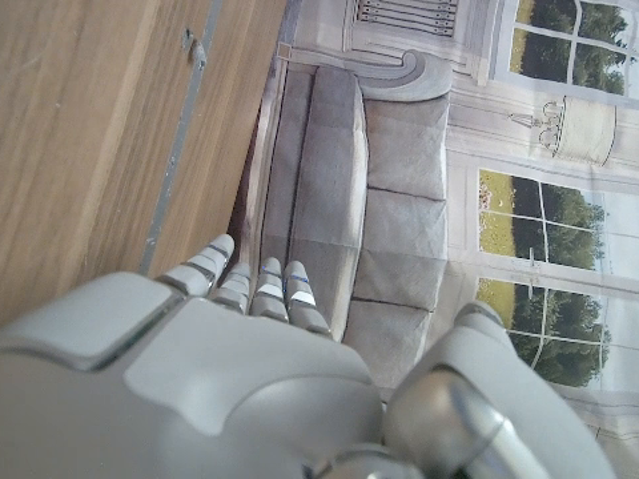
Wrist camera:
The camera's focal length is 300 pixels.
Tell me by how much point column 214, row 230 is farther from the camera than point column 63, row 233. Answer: Around 281 mm
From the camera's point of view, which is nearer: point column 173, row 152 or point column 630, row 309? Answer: Point column 173, row 152
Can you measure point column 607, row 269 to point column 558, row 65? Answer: Around 378 mm
